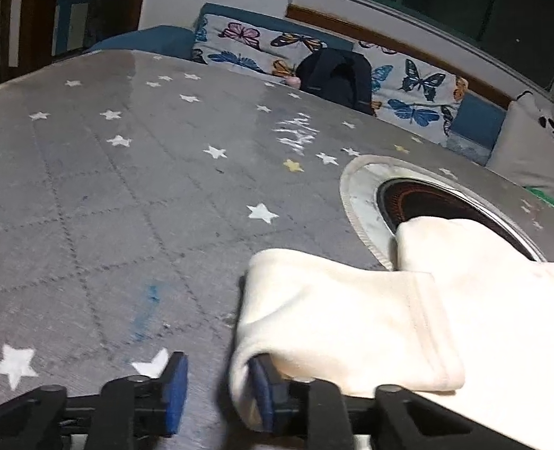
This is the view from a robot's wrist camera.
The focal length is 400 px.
- the spot at [239, 425] depth estimate: 15.3cm
- the spot at [244, 332] z-depth: 17.7cm
- lens-to-spot at [327, 69] distance: 145.2cm
- how much farther the spot at [491, 280] is than the spot at [325, 331]: 11.8cm
- distance from camera to the spot at [340, 16]: 227.6cm
- estimated 3D distance, the spot at [239, 425] to the spot at [340, 16]: 260.1cm
